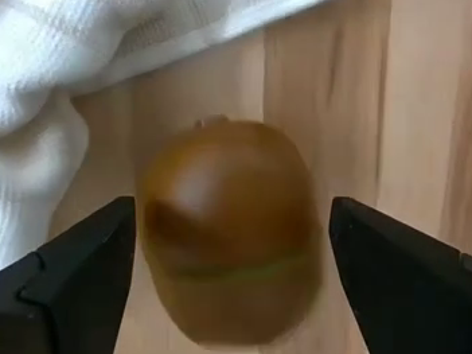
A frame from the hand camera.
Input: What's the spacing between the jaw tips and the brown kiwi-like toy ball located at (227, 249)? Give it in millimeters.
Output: The fingertips are 13 millimeters from the brown kiwi-like toy ball located at (227, 249).
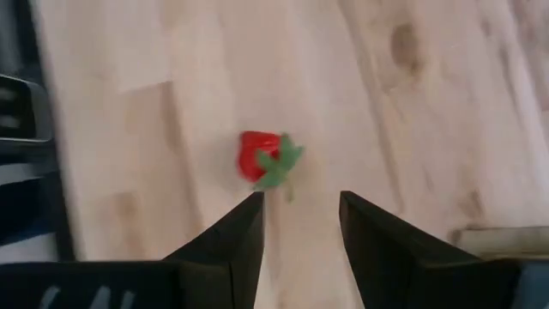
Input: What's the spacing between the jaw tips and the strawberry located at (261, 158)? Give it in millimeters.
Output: The fingertips are 49 millimeters from the strawberry located at (261, 158).
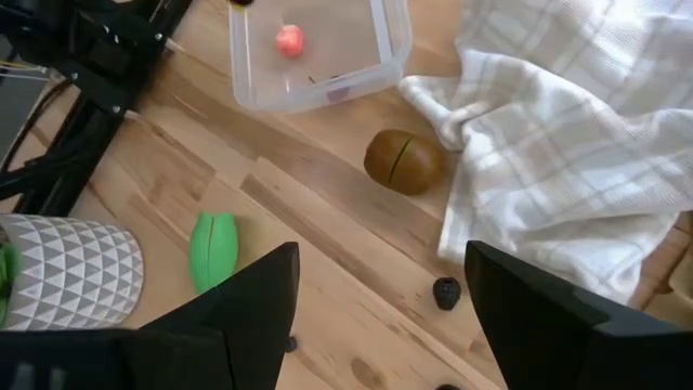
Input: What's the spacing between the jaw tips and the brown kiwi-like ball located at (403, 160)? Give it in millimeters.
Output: The fingertips are 187 millimeters from the brown kiwi-like ball located at (403, 160).
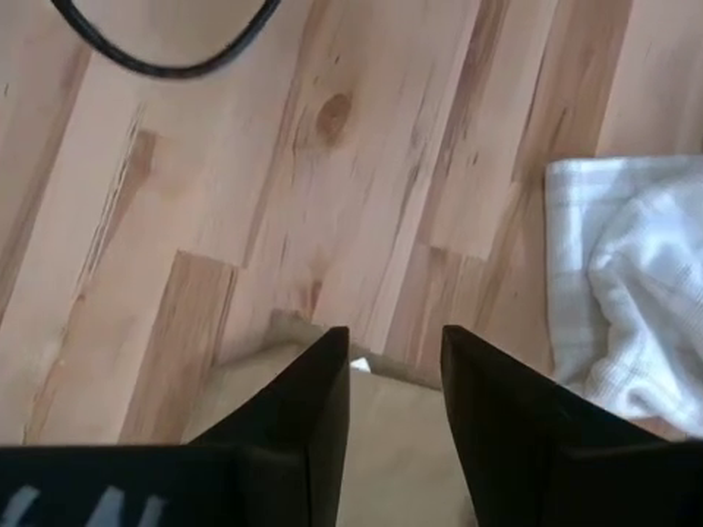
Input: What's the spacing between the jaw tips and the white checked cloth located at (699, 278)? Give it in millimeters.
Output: The fingertips are 212 millimeters from the white checked cloth located at (699, 278).
